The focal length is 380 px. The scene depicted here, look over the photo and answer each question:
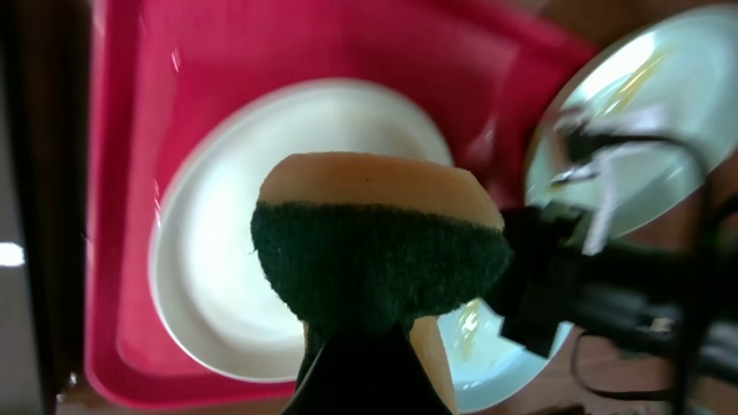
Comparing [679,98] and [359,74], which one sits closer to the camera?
[359,74]

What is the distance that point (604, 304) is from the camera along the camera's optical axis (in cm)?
18.7

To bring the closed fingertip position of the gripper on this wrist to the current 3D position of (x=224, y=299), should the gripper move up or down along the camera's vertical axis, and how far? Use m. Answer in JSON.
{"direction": "down", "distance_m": 0.024}

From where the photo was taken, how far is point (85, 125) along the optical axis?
170mm

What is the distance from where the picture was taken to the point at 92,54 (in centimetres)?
15.8

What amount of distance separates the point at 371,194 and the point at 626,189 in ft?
1.038

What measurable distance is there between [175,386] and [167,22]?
22.9cm

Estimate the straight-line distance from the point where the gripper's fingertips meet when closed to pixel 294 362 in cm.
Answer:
19.5

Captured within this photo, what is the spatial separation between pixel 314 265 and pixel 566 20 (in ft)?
0.793

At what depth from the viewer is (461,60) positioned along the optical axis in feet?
0.718

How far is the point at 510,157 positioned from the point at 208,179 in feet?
0.655

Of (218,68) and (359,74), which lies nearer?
(218,68)

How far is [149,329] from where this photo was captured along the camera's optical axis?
0.231 metres

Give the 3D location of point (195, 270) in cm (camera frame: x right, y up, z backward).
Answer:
(-10.3, -3.7, -22.0)

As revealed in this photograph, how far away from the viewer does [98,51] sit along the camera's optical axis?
0.157 metres

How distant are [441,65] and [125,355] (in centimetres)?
26.3

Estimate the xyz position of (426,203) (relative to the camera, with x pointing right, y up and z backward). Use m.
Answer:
(0.012, 0.001, -0.081)

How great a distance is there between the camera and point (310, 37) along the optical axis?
0.185m

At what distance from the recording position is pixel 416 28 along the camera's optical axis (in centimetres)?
20.1

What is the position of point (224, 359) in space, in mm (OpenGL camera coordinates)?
(-97, -100, -246)

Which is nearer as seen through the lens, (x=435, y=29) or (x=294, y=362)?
(x=435, y=29)

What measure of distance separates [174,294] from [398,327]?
0.595ft

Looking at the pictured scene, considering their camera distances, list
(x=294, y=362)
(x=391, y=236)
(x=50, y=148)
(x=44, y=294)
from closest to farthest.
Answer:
(x=391, y=236) → (x=50, y=148) → (x=44, y=294) → (x=294, y=362)

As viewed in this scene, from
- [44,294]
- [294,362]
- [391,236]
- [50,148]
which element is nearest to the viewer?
[391,236]

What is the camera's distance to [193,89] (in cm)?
17.7

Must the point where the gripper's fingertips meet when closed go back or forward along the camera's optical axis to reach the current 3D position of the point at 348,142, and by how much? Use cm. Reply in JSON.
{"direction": "forward", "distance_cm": 12.3}

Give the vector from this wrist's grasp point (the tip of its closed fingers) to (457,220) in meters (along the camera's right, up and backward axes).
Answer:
(0.020, 0.031, 0.014)
